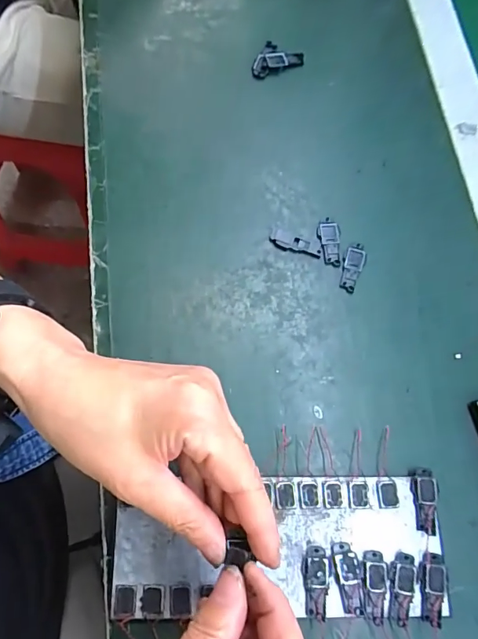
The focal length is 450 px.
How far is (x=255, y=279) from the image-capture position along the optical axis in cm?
34.1

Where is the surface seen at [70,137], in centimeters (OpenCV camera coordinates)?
(-25.1, -26.7, 68.3)

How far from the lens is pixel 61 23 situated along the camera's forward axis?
59.5 cm

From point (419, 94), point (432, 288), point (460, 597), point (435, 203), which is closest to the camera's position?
point (460, 597)

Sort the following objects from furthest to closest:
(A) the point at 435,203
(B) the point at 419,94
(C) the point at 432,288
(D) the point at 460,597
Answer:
(B) the point at 419,94 → (A) the point at 435,203 → (C) the point at 432,288 → (D) the point at 460,597

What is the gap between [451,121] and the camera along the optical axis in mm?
413

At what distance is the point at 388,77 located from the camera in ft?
1.405

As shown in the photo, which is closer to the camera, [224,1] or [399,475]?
[399,475]

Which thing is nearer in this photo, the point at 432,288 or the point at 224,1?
the point at 432,288

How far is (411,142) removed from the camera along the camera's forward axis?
1.342ft

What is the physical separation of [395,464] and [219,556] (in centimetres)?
14.7

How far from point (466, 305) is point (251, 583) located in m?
0.260

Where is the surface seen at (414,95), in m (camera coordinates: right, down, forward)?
(0.151, -0.192, 0.426)

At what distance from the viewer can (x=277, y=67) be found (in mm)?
419

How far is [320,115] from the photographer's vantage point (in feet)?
1.316

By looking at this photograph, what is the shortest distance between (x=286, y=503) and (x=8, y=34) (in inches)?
25.15

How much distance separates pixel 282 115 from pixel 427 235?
0.511 feet

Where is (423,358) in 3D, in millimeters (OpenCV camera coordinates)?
(131, 29, 331)

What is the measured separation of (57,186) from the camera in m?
1.184

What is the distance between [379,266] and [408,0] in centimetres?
27.9

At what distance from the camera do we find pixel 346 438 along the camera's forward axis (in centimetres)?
30.5

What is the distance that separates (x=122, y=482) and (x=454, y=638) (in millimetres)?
230

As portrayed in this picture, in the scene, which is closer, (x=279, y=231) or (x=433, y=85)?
(x=279, y=231)
